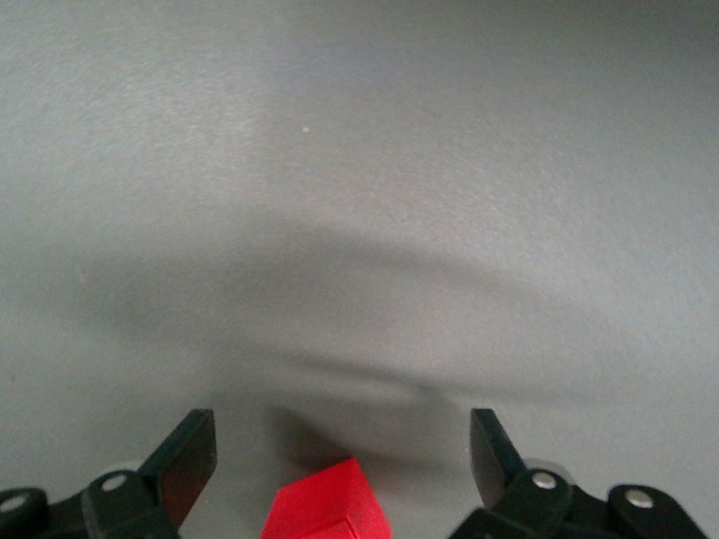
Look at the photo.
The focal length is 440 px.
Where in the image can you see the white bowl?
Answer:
I'd need a view that shows the white bowl, and this one doesn't.
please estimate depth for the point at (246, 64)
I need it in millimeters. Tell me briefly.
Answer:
165 millimeters.
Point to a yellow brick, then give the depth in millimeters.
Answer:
There isn't a yellow brick in this view.
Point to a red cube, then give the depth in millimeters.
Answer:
(331, 508), 144 millimeters
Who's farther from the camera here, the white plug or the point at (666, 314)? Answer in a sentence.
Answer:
I'd need a view that shows the white plug, and this one doesn't.
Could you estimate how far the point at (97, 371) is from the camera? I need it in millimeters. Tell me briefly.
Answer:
Close to 176 millimeters.
